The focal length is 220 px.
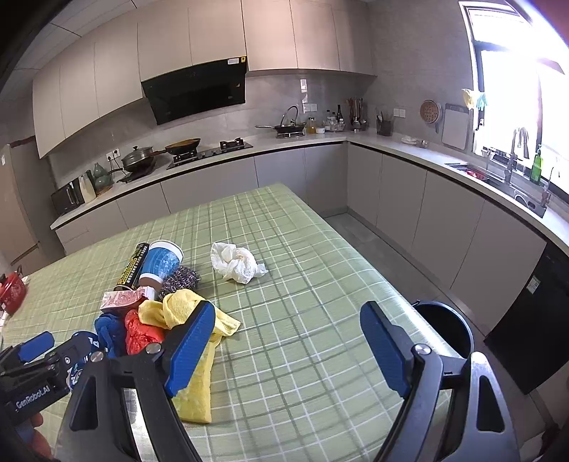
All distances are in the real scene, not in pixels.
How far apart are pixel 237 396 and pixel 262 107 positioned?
7.381 ft

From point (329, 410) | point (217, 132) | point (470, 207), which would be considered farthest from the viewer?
point (217, 132)

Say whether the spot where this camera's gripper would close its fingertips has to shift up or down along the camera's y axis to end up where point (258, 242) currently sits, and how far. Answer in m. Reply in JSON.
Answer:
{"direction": "up", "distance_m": 0.040}

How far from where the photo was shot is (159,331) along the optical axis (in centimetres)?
23.0

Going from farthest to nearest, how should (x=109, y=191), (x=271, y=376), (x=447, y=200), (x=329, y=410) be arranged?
(x=109, y=191), (x=447, y=200), (x=271, y=376), (x=329, y=410)

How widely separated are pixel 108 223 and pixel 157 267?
1.69m

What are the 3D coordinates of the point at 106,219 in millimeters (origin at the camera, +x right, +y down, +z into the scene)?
(-1503, -209, 1362)

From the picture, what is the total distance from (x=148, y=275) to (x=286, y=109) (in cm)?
217.5

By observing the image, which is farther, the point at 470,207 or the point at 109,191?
the point at 109,191

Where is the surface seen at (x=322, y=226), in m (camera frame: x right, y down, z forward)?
(0.073, -0.038, 0.455)

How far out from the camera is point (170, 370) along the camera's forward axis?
2.42 inches

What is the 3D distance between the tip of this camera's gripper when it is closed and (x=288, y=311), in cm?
16.8

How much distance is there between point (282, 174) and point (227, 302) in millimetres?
1590

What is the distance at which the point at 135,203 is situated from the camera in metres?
1.42

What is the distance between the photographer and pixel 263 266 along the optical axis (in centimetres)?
34.7

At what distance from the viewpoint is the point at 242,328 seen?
0.885ft

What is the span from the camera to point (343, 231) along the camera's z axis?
1950 millimetres

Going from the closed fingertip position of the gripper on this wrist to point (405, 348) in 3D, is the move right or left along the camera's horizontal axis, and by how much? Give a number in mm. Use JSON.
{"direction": "right", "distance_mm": 45}

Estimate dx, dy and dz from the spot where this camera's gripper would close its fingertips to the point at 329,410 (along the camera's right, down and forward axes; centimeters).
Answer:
(4.1, 13.3, 4.5)

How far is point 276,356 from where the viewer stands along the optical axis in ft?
0.77

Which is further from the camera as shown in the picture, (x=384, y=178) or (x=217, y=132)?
(x=217, y=132)

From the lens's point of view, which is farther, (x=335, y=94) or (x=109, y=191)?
(x=335, y=94)

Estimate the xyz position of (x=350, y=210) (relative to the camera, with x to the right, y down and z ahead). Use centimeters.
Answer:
(62.8, -34.4, 212.9)

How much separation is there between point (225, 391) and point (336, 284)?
0.21m

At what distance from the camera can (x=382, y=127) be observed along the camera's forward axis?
1.81 m

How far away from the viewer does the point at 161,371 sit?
0.200 feet

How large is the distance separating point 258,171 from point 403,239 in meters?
1.25
